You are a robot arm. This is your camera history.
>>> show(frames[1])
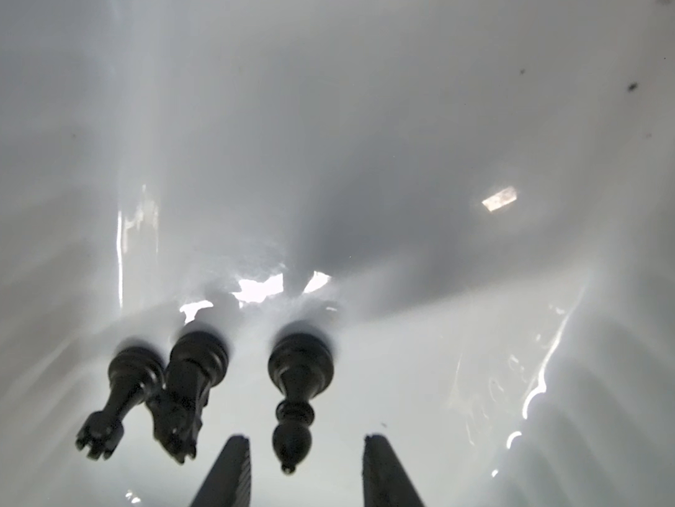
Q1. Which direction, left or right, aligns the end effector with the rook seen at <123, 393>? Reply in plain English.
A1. Looks like left.

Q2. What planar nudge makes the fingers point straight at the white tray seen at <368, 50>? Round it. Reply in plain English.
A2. 2 cm right and 8 cm up.

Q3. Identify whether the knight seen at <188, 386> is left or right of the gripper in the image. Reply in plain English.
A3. Left.

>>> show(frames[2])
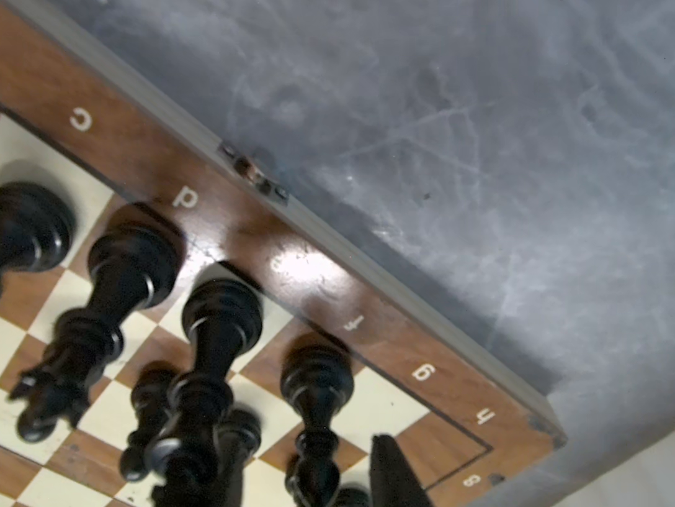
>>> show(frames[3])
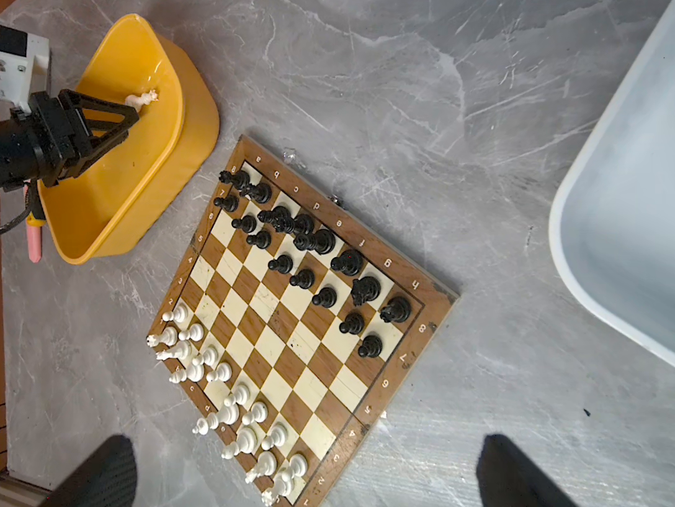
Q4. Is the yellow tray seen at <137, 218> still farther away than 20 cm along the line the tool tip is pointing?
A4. yes

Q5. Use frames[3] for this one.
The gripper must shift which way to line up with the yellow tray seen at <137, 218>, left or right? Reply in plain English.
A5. Left, that's it.

